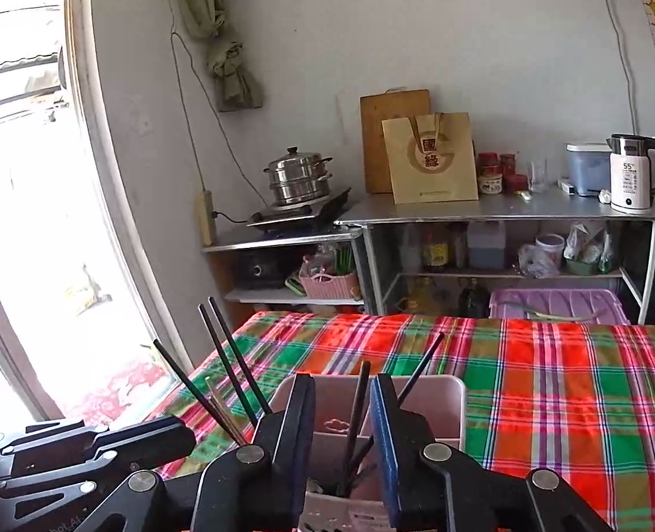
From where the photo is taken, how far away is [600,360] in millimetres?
364

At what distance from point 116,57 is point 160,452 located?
4.910 feet

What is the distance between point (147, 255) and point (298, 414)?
137.5 centimetres

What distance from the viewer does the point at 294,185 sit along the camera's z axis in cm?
138.4

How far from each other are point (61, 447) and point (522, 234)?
1.554 meters

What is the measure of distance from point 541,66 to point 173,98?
151.9cm

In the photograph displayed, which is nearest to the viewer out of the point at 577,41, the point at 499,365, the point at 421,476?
the point at 421,476

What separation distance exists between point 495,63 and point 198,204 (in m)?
1.376

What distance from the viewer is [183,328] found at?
1.428 m

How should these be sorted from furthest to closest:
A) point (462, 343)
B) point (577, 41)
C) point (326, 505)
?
point (577, 41)
point (462, 343)
point (326, 505)

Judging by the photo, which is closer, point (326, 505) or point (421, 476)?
point (421, 476)

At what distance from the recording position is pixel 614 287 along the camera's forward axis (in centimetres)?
110.4

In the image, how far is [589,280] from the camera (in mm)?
1150

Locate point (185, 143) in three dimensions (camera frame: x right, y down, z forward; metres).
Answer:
(-0.611, -0.539, 1.387)

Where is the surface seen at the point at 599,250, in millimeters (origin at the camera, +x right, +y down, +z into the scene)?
(1070, -88, 1106)

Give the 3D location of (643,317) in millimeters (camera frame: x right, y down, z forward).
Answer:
(1084, 149, 851)

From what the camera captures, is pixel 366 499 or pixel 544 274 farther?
pixel 544 274

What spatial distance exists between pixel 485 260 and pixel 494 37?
0.949 metres

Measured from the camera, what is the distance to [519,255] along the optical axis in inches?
51.21

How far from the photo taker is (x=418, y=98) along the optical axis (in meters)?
1.321

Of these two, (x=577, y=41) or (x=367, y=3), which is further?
(x=367, y=3)

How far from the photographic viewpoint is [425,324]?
0.556 metres

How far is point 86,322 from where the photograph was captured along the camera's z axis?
9.602ft
